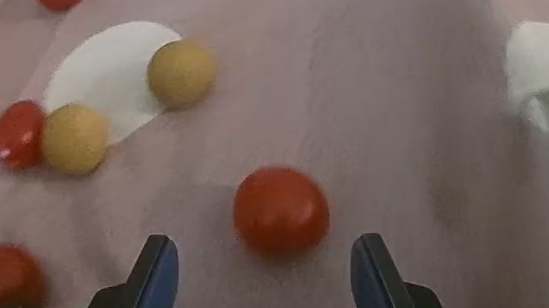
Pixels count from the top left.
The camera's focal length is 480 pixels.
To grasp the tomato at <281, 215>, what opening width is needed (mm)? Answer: 28
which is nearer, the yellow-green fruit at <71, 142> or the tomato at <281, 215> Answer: tomato
